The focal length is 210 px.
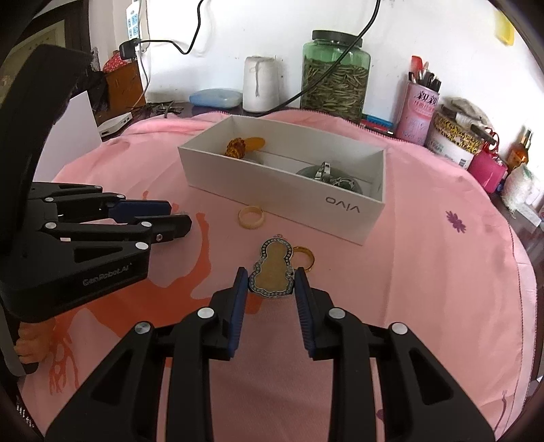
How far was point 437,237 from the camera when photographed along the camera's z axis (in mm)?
161

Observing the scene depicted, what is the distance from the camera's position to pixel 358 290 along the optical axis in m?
0.13

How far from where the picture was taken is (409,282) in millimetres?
134

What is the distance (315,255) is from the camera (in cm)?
15.5

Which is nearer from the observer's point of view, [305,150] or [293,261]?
[293,261]

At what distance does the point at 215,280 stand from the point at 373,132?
0.31m

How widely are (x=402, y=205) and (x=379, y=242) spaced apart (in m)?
0.07

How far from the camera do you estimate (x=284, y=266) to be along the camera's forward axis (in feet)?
0.44

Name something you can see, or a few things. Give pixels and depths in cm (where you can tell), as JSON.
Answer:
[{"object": "gold ring", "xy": [306, 258]}, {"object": "gourd-shaped pendant", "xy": [274, 269], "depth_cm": 13.3}, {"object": "cream ring", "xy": [252, 218]}]

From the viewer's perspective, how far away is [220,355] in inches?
2.42

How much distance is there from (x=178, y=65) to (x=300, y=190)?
546mm

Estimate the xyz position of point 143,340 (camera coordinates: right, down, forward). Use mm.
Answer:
(-44, 41, 55)

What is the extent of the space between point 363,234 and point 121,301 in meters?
0.20

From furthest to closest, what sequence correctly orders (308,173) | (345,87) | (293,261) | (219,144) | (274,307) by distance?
(345,87)
(219,144)
(308,173)
(293,261)
(274,307)

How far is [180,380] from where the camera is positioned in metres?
0.04

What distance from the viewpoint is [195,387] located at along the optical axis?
0.134ft

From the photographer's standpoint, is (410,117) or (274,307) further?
(410,117)

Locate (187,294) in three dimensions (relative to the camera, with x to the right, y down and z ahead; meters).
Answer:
(-0.058, 0.050, 0.132)
